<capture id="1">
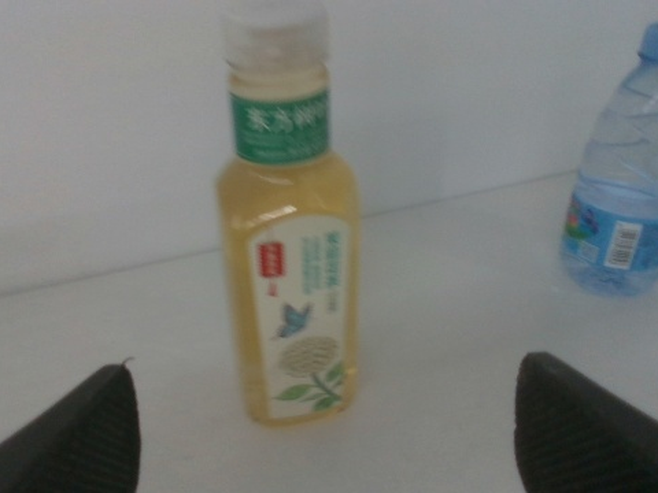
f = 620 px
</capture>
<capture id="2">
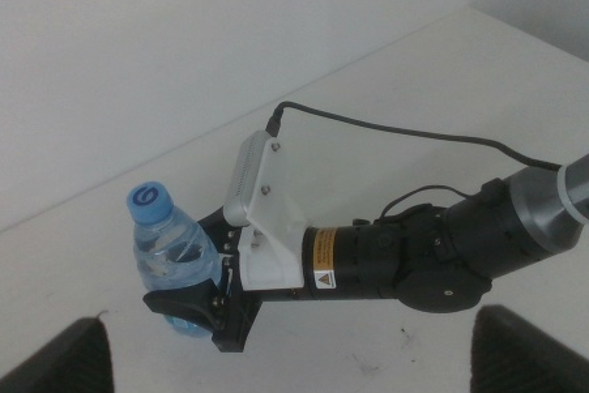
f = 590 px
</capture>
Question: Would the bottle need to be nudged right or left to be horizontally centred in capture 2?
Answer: right

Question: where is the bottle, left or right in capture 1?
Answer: right

